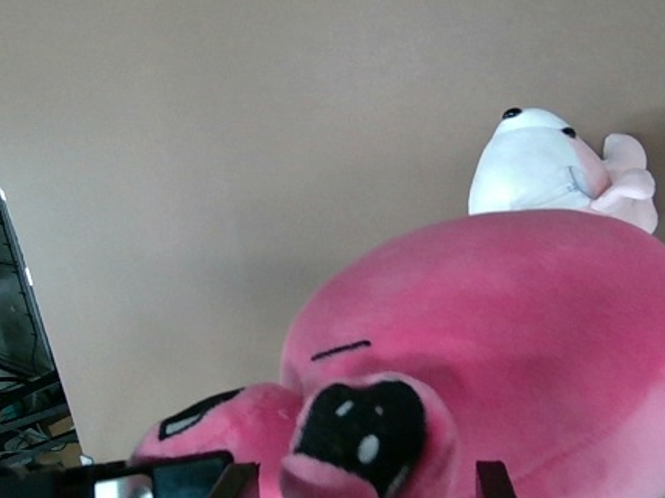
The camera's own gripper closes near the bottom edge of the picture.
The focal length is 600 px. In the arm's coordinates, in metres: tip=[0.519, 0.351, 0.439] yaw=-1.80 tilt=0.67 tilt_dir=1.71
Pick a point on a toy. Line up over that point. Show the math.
Toy: pixel (526, 345)
Spot straight below the gripper: (365, 487)
Offset right in the picture ≈ 0.017 m
Offset up in the picture ≈ 0.023 m
Picture right, in the arm's axes = (cos(yaw), sin(yaw)) = (cos(-1.80), sin(-1.80)) = (-0.227, -0.974)
Picture up, in the arm's axes = (-sin(yaw), cos(yaw)) = (0.974, -0.227)
Move = offset right × picture right + offset up × picture up = 0.017 × (-0.227, -0.974) + 0.023 × (0.974, -0.227) = (0.019, -0.022) m
Target = tip + move = (0.519, 0.351) + (0.019, -0.022) = (0.538, 0.329) m
Length of the move = √(0.019² + (-0.022)²) = 0.029 m
Lined up to begin with (within 0.02 m)? 0.029 ≥ 0.02, so no
